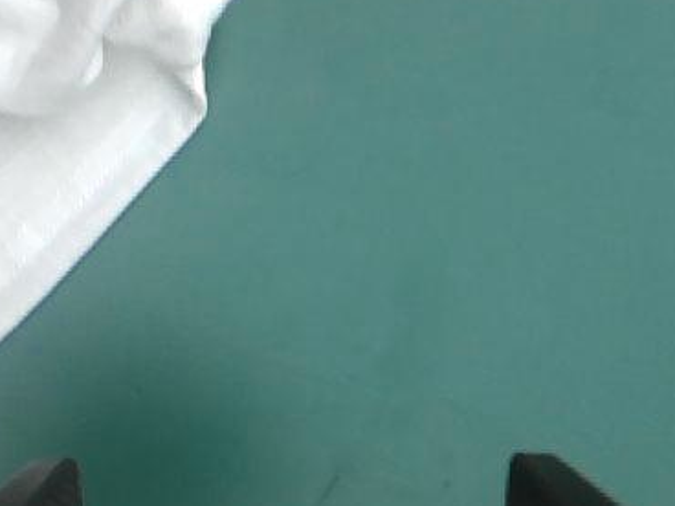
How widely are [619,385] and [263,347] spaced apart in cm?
12.1

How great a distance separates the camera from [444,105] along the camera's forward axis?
1.013 feet

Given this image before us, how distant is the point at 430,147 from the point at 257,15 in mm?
71

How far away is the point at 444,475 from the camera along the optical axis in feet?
0.957

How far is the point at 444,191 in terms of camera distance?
305mm

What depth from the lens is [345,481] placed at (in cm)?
28.4

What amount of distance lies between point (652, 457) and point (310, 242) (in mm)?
135

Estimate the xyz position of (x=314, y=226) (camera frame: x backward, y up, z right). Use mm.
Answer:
(-293, 9, -7)

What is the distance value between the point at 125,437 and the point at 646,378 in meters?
0.173

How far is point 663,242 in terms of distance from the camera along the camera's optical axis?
32.1 cm

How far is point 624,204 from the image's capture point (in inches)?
12.57

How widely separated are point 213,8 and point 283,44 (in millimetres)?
31

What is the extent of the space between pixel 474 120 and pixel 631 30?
6.8 centimetres

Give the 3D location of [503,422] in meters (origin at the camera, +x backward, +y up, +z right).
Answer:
(-0.299, -0.055, 0.054)

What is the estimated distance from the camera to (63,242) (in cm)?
27.2

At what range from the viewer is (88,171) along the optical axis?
0.276 m

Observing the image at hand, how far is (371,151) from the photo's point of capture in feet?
0.987

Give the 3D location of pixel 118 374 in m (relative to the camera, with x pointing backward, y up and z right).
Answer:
(-0.272, -0.037, -0.067)
